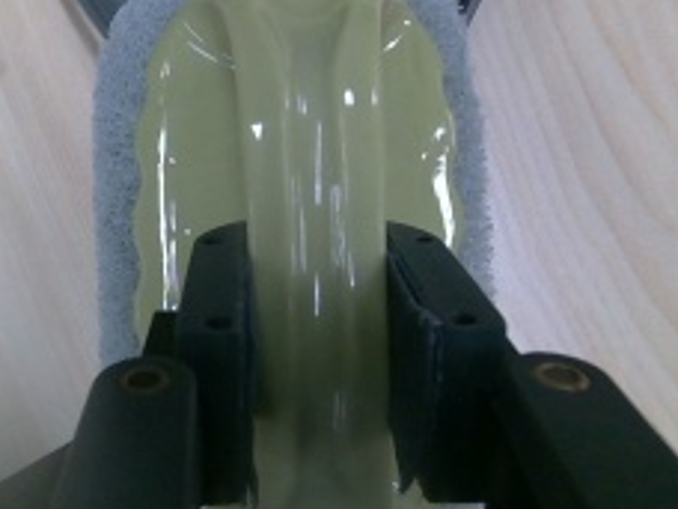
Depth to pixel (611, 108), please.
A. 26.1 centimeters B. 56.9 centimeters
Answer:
A. 26.1 centimeters
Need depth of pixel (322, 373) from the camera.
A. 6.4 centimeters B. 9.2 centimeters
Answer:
B. 9.2 centimeters
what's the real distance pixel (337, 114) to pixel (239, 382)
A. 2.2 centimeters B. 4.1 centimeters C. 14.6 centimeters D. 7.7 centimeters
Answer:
B. 4.1 centimeters
